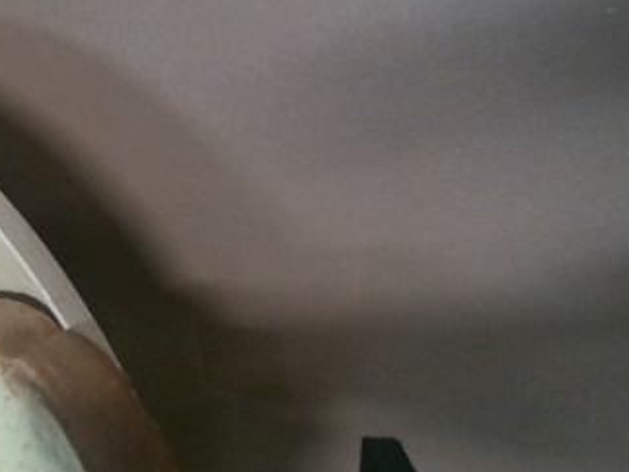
The camera's distance to the surface at column 6, row 219 comes out to 0.184 meters.
Going straight from the surface at column 295, row 338 to the surface at column 108, row 314 covers 0.068 meters.
The 3D distance between the surface at column 6, row 219 and the surface at column 139, row 106 comes to 0.048 meters.
